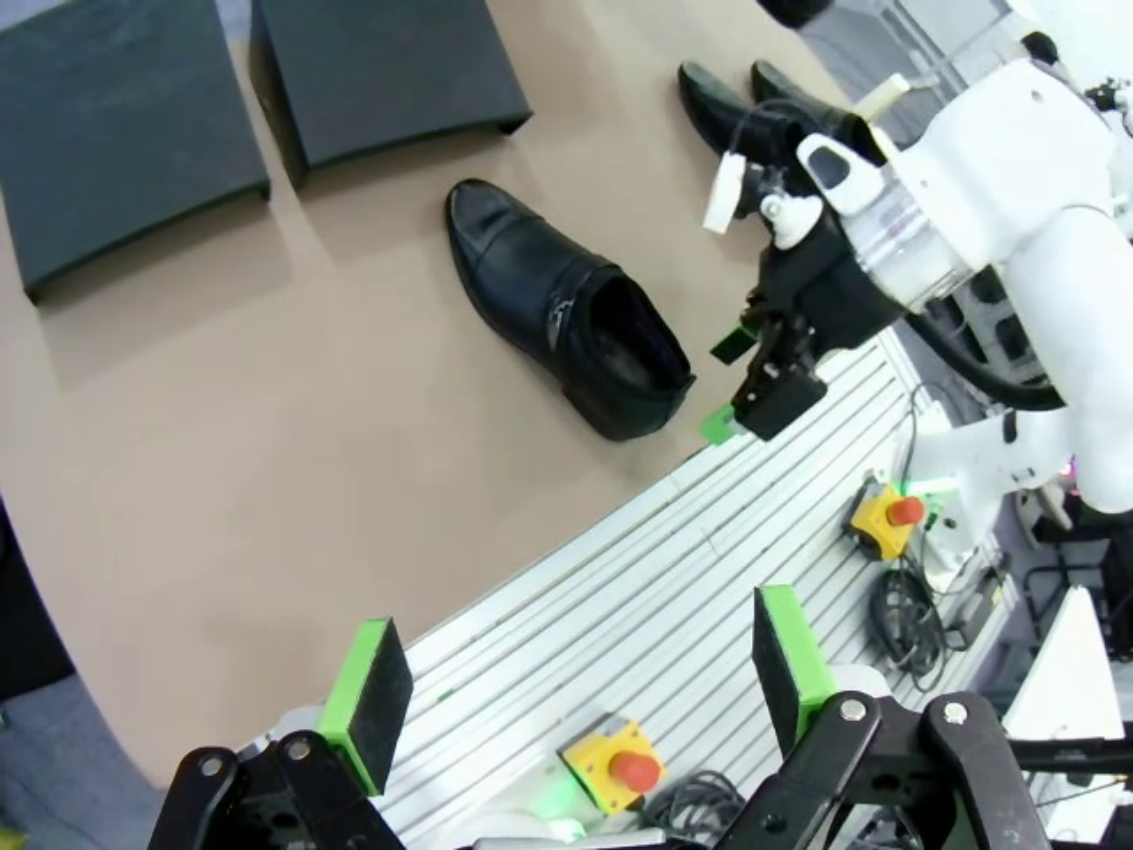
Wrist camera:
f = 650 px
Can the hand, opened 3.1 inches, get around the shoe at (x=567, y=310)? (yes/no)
no
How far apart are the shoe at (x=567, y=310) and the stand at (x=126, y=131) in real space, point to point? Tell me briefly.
Somewhere around 14.8 inches.
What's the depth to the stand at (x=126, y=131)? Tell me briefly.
14.4 inches, roughly.
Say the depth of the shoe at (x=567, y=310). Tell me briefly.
Approximately 19.1 inches.
